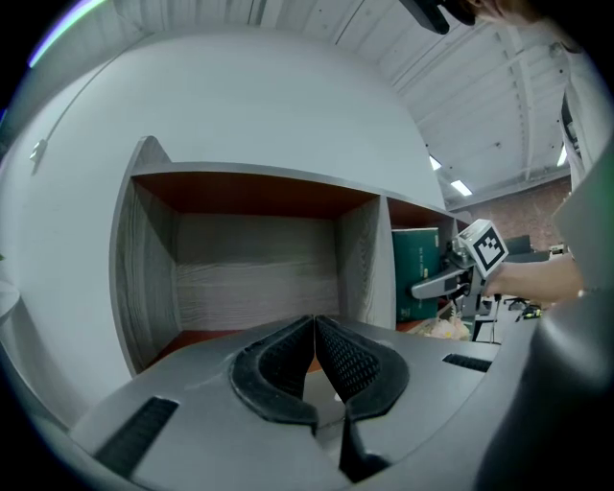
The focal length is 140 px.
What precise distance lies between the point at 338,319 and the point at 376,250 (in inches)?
5.22

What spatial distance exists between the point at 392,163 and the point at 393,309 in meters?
0.481

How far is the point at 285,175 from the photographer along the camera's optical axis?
0.461 ft

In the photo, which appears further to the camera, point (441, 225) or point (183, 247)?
point (441, 225)

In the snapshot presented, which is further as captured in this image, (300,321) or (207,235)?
(207,235)

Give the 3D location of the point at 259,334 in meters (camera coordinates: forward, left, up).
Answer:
(0.075, 0.030, -0.053)

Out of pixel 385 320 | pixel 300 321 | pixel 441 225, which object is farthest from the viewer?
pixel 441 225

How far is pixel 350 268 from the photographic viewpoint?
253 millimetres

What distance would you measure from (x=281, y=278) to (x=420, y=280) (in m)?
0.243

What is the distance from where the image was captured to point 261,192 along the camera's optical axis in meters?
0.169

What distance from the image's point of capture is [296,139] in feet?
0.993

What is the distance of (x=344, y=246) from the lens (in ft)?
0.882

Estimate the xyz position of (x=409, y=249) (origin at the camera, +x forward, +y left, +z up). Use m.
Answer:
(0.217, -0.168, -0.009)

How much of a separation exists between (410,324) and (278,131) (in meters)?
0.483

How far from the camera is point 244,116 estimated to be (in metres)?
0.263

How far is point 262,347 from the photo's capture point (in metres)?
0.062

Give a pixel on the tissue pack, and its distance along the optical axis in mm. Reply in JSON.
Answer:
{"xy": [413, 272], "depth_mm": 213}

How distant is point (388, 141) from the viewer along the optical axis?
1.443 ft
